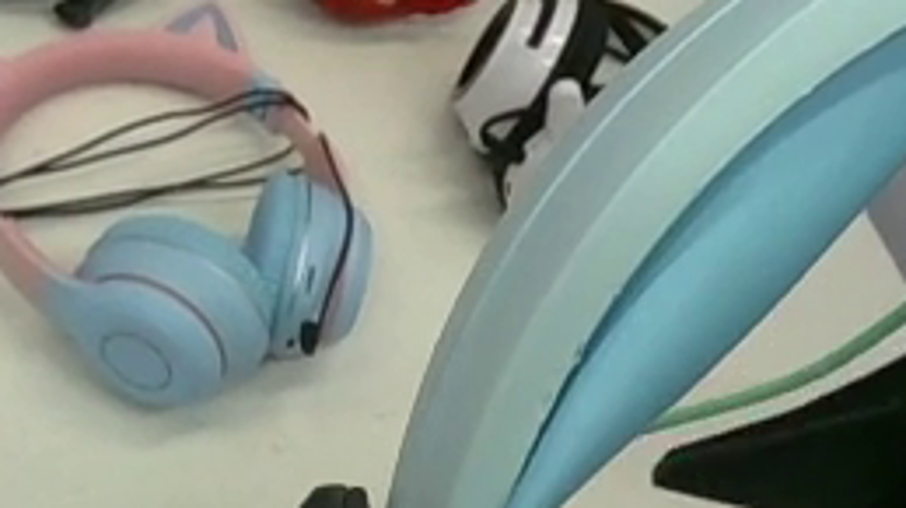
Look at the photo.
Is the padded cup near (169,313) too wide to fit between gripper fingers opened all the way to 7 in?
Nope.
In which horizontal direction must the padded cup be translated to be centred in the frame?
right
